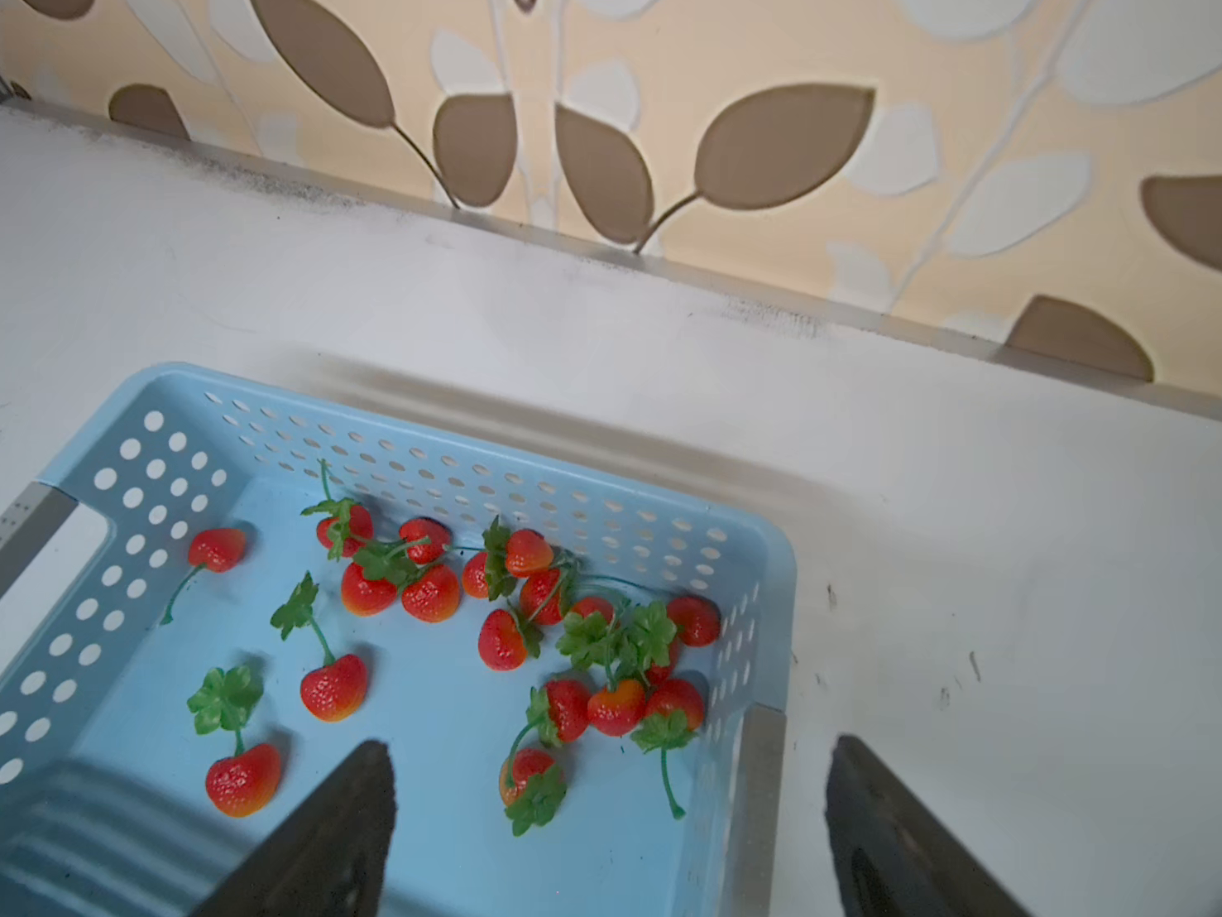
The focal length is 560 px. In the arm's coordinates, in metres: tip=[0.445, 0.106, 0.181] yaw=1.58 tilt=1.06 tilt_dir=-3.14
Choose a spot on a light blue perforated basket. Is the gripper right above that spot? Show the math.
Light blue perforated basket: pixel (21, 829)
Spot straight below the gripper: (589, 831)
Offset right in the picture ≈ -0.241 m
Offset up in the picture ≈ -0.001 m
Picture right, in the arm's axes = (cos(yaw), sin(yaw)) = (cos(1.58), sin(1.58)) = (-0.009, 1.000)
Picture up, in the arm's axes = (-sin(yaw), cos(yaw)) = (-1.000, -0.009)
Move = offset right × picture right + offset up × picture up = -0.241 × (-0.009, 1.000) + (-0.001) × (-1.000, -0.009) = (0.003, -0.241) m
Goal = tip + move = (0.445, 0.106) + (0.003, -0.241) = (0.448, -0.135) m
Distance to move = √(0.003² + (-0.241)²) = 0.241 m
Lined up (within 0.02 m)? 0.241 ≥ 0.02, so no
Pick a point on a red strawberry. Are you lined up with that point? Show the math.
Red strawberry: pixel (695, 612)
Spot straight below the gripper: (589, 831)
Offset right in the picture ≈ 0.050 m
Offset up in the picture ≈ 0.083 m
Picture right, in the arm's axes = (cos(yaw), sin(yaw)) = (cos(1.58), sin(1.58)) = (-0.009, 1.000)
Picture up, in the arm's axes = (-sin(yaw), cos(yaw)) = (-1.000, -0.009)
Move = offset right × picture right + offset up × picture up = 0.050 × (-0.009, 1.000) + 0.083 × (-1.000, -0.009) = (-0.083, 0.049) m
Goal = tip + move = (0.445, 0.106) + (-0.083, 0.049) = (0.362, 0.155) m
Distance to move = √((-0.083)² + 0.049²) = 0.096 m
Lined up (within 0.02 m)? 0.096 ≥ 0.02, so no
